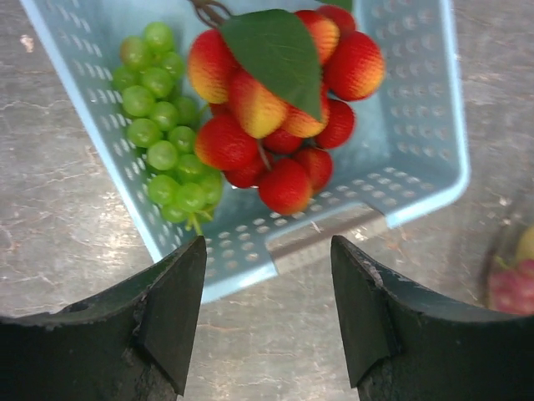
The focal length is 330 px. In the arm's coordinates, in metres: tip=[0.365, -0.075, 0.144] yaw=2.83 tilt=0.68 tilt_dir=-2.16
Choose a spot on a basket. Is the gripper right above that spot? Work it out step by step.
Basket: pixel (403, 164)
Where the gripper would land: (236, 189)
Offset right in the picture ≈ 0.135 m
Offset up in the picture ≈ 0.019 m
Picture right, in the arm's axes = (cos(yaw), sin(yaw)) = (cos(2.83), sin(2.83)) = (-0.952, 0.307)
Picture up, in the arm's axes = (-sin(yaw), cos(yaw)) = (-0.307, -0.952)
Move = offset right × picture right + offset up × picture up = 0.135 × (-0.952, 0.307) + 0.019 × (-0.307, -0.952) = (-0.134, 0.023) m
Target = tip + move = (0.365, -0.075) + (-0.134, 0.023) = (0.231, -0.052) m
Length of the move = √((-0.134)² + 0.023²) = 0.136 m
Lined up (within 0.02 m)? 0.136 ≥ 0.02, so no
